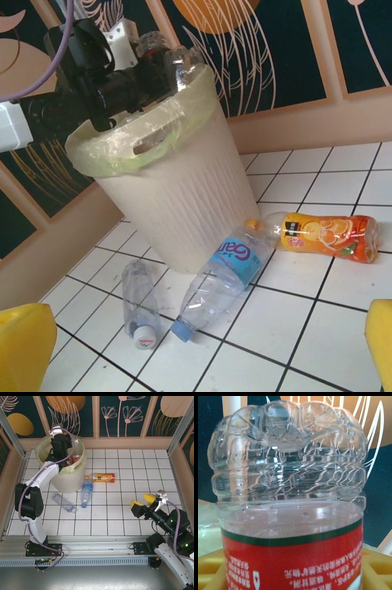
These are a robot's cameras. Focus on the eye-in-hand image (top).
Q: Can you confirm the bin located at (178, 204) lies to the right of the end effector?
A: No.
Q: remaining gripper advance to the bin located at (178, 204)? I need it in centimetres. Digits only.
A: 37.0
